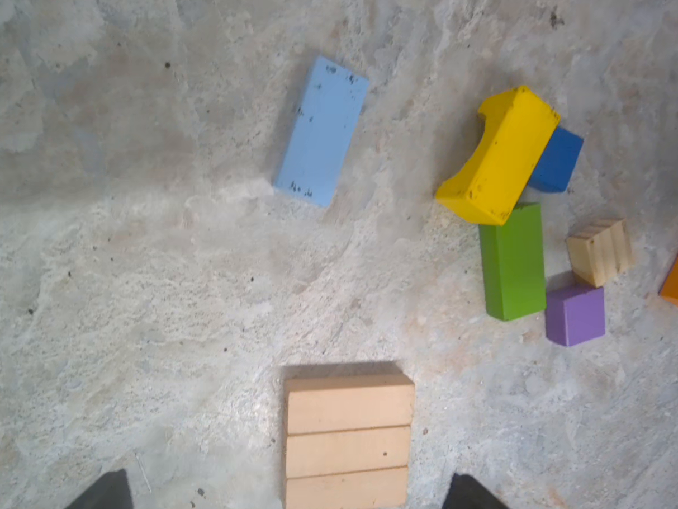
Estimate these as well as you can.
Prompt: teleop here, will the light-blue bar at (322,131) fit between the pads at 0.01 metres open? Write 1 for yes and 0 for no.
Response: 0

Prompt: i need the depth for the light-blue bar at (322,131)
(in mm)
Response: Roughly 182 millimetres.

